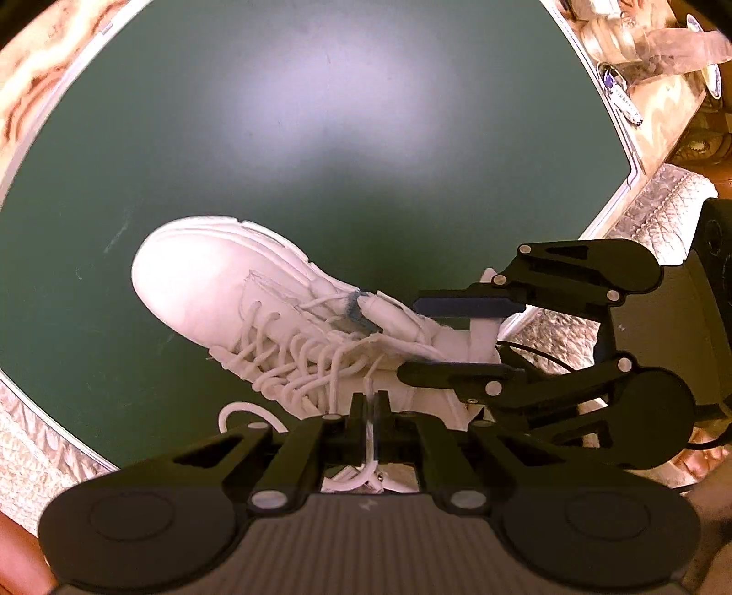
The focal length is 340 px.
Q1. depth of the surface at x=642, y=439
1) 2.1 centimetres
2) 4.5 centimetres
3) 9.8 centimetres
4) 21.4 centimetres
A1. 3

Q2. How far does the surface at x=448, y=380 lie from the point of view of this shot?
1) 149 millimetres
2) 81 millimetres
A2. 1

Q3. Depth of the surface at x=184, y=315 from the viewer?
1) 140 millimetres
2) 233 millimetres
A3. 2

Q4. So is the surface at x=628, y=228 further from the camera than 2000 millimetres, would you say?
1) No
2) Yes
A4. 1

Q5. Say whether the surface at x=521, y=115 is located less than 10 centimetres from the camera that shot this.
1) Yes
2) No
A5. 2

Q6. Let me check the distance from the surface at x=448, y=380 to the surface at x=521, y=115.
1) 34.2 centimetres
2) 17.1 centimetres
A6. 1

